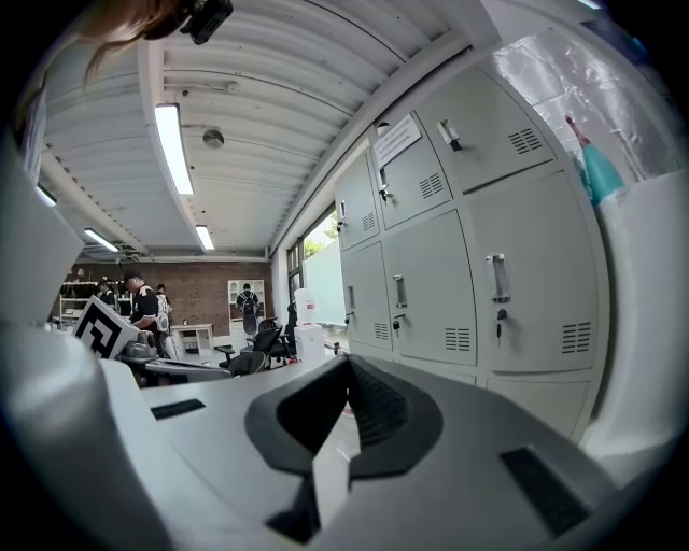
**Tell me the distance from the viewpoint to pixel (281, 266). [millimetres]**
I'd say 4041 millimetres.

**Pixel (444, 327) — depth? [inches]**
It's roughly 15.9 inches from the lens.

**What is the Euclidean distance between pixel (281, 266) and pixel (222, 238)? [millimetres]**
About 1686 millimetres, straight-line.

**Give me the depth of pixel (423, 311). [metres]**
I'd estimate 0.460 metres.

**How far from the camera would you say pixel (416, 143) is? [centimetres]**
About 44.6 centimetres.

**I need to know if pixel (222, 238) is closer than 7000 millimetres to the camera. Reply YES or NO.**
YES

